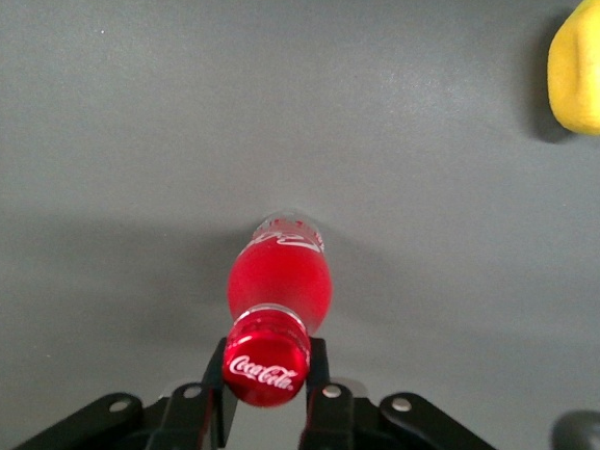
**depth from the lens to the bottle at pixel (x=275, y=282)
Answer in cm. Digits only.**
16.4

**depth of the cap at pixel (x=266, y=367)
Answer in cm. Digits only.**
12.0

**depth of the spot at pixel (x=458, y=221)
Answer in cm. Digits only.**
29.8

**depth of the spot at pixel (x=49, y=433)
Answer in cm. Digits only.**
9.2

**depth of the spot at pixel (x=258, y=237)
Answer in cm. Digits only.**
21.1

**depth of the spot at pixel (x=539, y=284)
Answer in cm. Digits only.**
30.7

